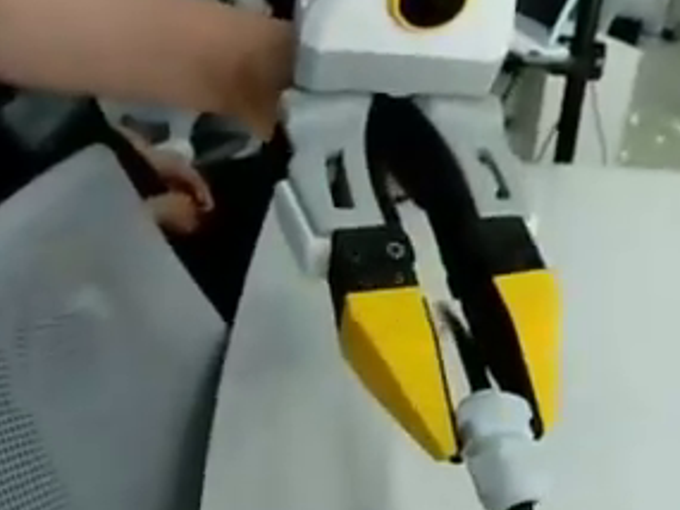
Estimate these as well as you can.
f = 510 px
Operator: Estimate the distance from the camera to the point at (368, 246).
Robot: 14.5cm
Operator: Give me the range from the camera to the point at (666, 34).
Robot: 425.8cm
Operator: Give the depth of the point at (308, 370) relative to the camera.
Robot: 32.7cm
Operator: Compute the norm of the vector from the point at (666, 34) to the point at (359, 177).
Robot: 581.7cm
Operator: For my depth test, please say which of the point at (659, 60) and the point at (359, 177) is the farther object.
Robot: the point at (659, 60)
